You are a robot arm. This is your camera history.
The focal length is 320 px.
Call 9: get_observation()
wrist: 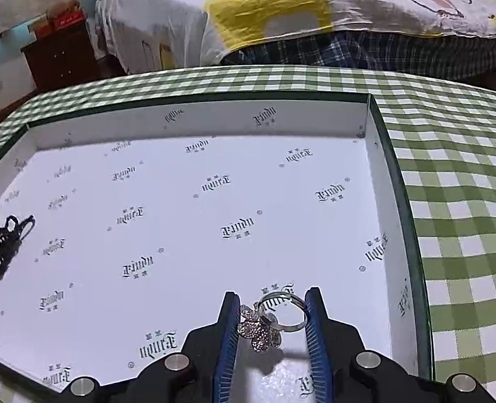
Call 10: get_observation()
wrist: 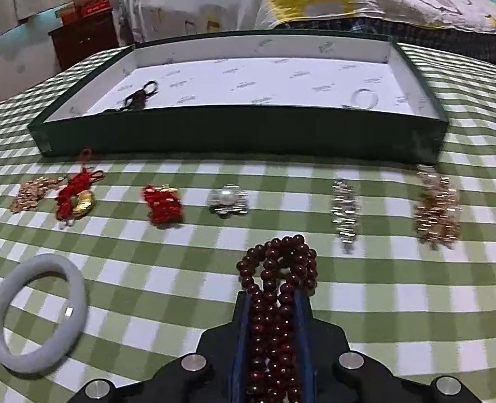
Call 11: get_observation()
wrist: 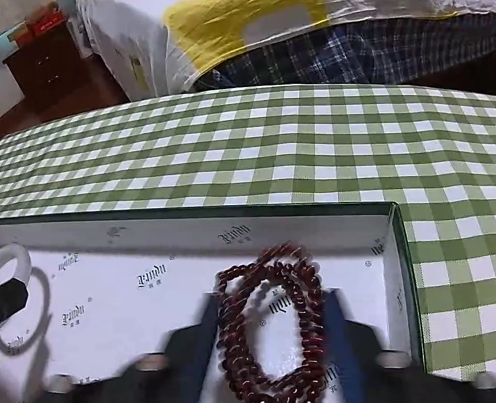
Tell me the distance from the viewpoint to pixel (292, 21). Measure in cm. 36.4
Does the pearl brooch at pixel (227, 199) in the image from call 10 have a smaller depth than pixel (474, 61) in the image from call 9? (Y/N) Y.
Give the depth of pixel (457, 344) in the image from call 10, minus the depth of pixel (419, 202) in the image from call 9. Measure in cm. -7.3
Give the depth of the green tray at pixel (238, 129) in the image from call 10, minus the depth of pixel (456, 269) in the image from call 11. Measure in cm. 6.0
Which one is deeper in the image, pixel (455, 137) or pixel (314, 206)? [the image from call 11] pixel (455, 137)
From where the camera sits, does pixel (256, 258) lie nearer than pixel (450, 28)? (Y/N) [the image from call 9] Y.
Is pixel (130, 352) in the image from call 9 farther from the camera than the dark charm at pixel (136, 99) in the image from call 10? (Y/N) N.
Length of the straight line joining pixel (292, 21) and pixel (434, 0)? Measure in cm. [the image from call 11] 34.6
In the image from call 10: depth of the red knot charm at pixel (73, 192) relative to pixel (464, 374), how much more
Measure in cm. 9.8
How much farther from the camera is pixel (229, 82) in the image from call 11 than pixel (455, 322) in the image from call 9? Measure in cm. 23.5
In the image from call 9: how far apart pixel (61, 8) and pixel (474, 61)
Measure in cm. 224.9
